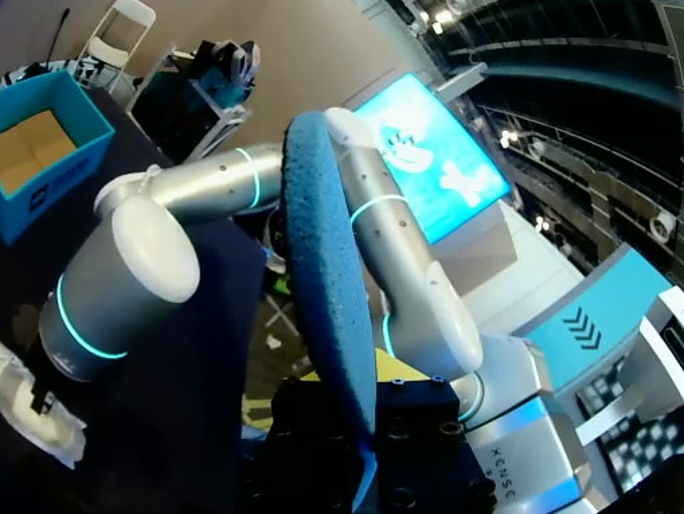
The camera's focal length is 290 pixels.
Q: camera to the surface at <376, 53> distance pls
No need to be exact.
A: roughly 1.7 metres
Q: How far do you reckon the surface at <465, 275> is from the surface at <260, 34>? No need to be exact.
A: roughly 2.9 metres
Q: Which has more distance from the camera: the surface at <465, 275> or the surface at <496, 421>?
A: the surface at <465, 275>
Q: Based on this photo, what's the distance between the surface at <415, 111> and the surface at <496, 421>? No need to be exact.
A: roughly 1.7 metres
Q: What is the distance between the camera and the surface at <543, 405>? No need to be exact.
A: roughly 0.3 metres
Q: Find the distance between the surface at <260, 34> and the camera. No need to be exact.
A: roughly 1.6 metres
